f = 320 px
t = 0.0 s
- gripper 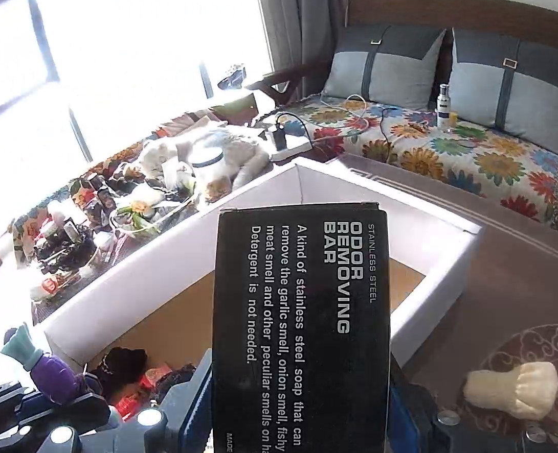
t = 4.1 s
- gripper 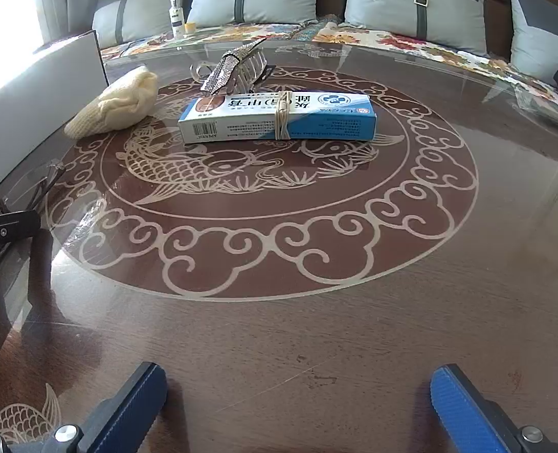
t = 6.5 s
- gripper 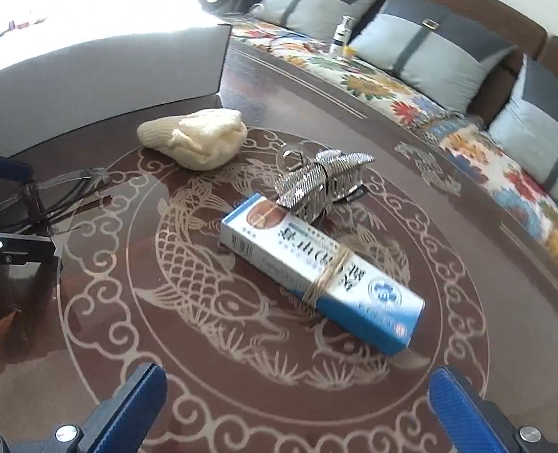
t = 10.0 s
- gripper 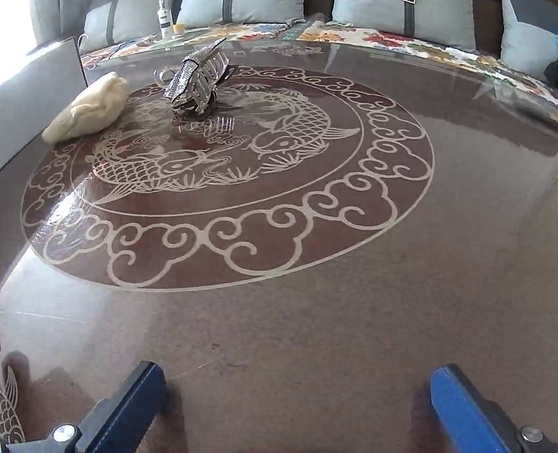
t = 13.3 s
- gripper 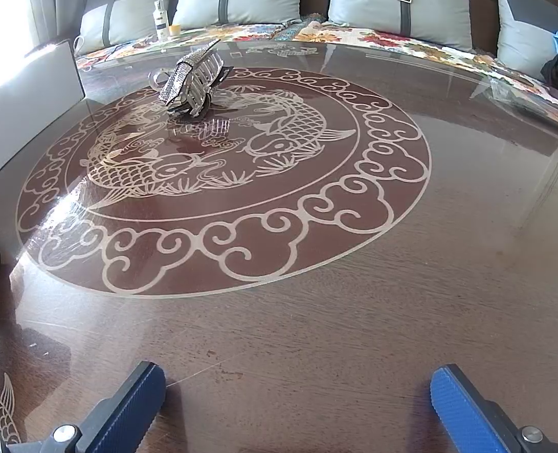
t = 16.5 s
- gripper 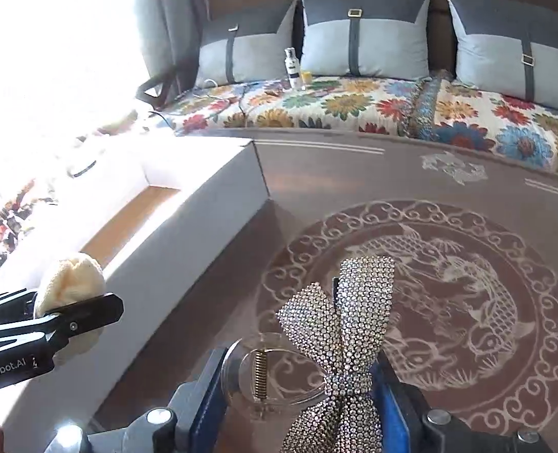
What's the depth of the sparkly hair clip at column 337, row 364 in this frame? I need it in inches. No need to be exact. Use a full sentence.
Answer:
The camera is separated from the sparkly hair clip at column 337, row 364 by 4 in.
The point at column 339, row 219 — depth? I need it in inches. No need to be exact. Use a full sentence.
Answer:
The z-distance from the camera to the point at column 339, row 219 is 16 in.
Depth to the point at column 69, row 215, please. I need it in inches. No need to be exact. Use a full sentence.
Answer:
Judging by eye, the point at column 69, row 215 is 19 in from the camera.
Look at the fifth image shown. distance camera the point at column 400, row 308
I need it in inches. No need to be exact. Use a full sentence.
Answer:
The estimated depth of the point at column 400, row 308 from the camera is 5 in.
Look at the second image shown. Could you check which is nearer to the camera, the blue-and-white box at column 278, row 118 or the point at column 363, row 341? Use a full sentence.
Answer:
Measured from the camera, the closer of the blue-and-white box at column 278, row 118 and the point at column 363, row 341 is the point at column 363, row 341.
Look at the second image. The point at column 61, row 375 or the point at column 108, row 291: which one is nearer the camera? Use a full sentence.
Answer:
Measured from the camera, the closer of the point at column 61, row 375 and the point at column 108, row 291 is the point at column 61, row 375.
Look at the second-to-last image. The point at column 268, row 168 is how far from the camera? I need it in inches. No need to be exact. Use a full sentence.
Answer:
The z-distance from the camera to the point at column 268, row 168 is 8 in.
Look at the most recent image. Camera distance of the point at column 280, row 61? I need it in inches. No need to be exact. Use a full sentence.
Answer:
Along the camera's viewing axis, the point at column 280, row 61 is 53 in out.
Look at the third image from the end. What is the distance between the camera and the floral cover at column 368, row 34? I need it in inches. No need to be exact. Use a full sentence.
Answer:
The estimated depth of the floral cover at column 368, row 34 from the camera is 35 in.
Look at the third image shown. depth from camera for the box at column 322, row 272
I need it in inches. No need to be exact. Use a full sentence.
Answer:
The z-distance from the camera to the box at column 322, row 272 is 7 in.
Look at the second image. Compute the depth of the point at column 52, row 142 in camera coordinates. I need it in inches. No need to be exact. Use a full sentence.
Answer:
From where the picture was taken, the point at column 52, row 142 is about 11 in away.
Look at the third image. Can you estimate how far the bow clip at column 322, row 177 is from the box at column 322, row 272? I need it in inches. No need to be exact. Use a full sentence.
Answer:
Taking depth into account, the box at column 322, row 272 and the bow clip at column 322, row 177 are 3 in apart.
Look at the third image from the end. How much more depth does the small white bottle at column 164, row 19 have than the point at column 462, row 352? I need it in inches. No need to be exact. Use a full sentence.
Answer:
Subtracting the depth of the point at column 462, row 352 from that of the small white bottle at column 164, row 19 gives 32 in.
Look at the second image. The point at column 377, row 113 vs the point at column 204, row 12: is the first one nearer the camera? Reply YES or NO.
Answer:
YES
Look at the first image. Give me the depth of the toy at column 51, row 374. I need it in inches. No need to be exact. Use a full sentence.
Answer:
The distance from the camera to the toy at column 51, row 374 is 5 in.
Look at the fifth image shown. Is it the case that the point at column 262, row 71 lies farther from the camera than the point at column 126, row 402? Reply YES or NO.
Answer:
YES
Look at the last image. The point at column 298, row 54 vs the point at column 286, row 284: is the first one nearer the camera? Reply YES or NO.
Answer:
NO
